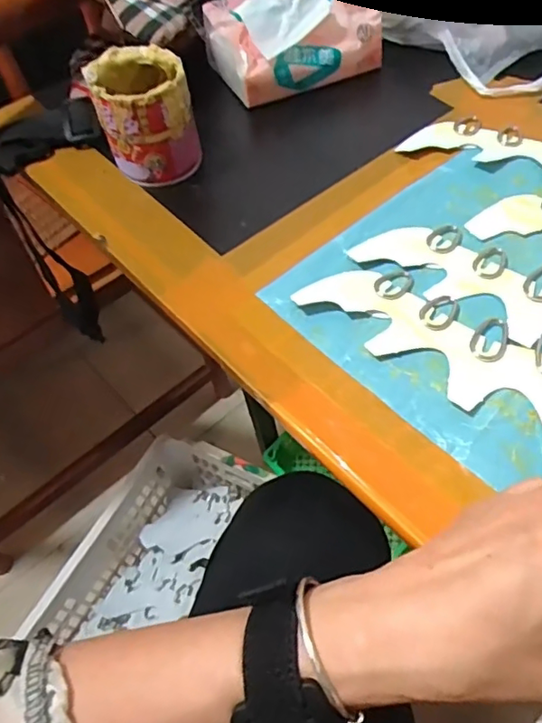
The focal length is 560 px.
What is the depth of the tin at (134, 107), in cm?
41.7
